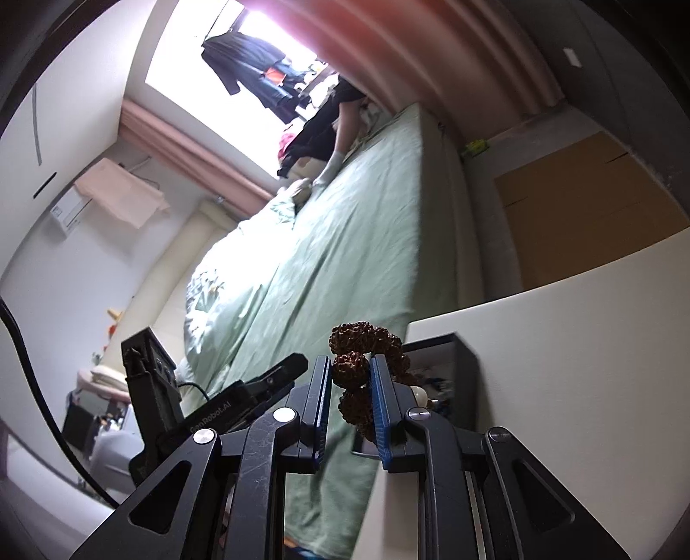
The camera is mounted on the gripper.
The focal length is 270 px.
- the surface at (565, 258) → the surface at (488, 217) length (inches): 16
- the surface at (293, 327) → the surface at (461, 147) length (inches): 56
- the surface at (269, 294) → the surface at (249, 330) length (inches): 6
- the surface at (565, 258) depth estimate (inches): 24
